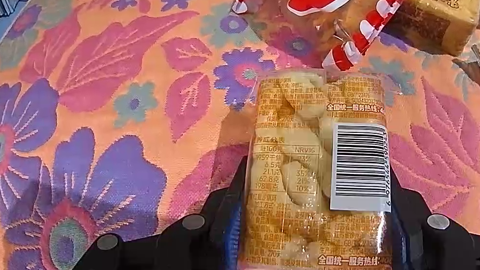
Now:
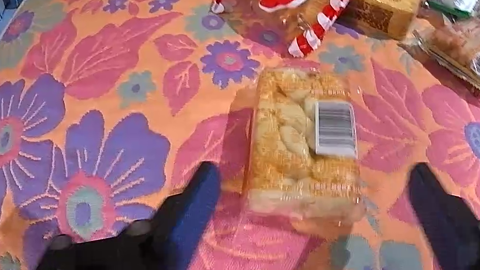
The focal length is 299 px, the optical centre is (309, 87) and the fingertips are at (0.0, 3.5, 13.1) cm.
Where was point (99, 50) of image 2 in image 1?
[100, 54]
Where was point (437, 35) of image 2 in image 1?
out of view
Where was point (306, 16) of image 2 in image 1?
[345, 23]
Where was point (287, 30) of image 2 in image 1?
[322, 38]
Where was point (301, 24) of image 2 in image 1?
[338, 33]
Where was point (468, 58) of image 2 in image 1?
out of view
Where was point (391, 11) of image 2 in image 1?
[448, 21]
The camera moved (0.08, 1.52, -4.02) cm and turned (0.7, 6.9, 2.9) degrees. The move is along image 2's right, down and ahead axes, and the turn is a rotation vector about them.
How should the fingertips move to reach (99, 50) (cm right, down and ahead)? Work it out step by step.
Match in image 1: (100, 54)
Lens distortion: noticeable, but triangulation still works here
Corrected for the turn = (100, 54) rotated by (-0.7, -6.9, -2.9) degrees = (40, 67)
Disparity in x = 40 - 99 = -59 px
Pixels from centre = 40 - 309 = -269 px
Depth = (focal length * move right - pixels from centre * move ahead) / disparity = (299 * 0.08 - (-269) * (-4.02)) / (-59) = (23.92 - 1081.38) / (-59) = -1057.46 / (-59) = 17.9 cm
Right of the camera ≈ -15.4 cm
Down from the camera ≈ -2.8 cm
Offset = (right, down, depth) - fingertips = (-15.4, -2.8, 17.9) - (0.0, 3.5, 13.1) = (-15.4, -6.3, 4.8) cm
If I closed now, would that point be between the fingertips? no
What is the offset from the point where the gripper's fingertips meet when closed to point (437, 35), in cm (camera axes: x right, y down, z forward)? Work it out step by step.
Match in image 1: out of view, so can't triangulate
Depth ≈ 21.8 cm
Right of the camera ≈ 10.1 cm
Down from the camera ≈ -4.1 cm
Offset = (right, down, depth) - fingertips = (10.1, -4.1, 21.8) - (0.0, 3.5, 13.1) = (10.1, -7.6, 8.7) cm
If I closed now, would that point be between the fingertips? no
